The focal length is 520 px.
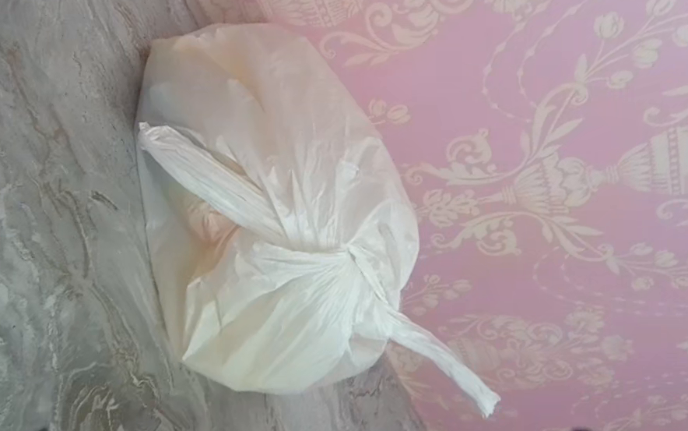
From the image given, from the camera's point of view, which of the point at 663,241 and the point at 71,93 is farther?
the point at 663,241

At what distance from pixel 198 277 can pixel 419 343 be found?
6.54 inches

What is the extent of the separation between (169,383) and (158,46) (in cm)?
23.4

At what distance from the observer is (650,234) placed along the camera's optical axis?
0.610 meters

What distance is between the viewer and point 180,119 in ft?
1.154

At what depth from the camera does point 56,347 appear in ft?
0.984

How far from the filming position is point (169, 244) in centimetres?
37.7

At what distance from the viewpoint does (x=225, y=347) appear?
1.165 feet

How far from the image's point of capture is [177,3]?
17.62 inches

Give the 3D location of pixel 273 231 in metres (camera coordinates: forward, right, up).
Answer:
(0.342, -0.047, -0.008)

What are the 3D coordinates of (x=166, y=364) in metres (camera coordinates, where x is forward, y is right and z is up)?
(0.383, -0.130, -0.099)

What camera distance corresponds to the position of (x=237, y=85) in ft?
1.209

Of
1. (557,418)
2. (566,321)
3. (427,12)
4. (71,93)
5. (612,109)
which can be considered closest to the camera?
(71,93)

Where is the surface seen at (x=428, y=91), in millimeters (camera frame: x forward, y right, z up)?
(537, 84, 121)

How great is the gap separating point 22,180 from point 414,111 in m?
0.379

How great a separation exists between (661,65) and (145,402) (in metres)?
0.500

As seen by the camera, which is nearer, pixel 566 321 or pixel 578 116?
pixel 578 116

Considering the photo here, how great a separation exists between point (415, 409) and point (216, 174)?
2.356 feet

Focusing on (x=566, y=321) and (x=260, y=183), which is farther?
(x=566, y=321)

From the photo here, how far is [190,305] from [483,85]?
343 millimetres

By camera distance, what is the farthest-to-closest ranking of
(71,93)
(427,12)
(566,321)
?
(566,321) > (427,12) > (71,93)

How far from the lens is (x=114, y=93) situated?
0.367 metres

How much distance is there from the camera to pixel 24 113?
294 mm
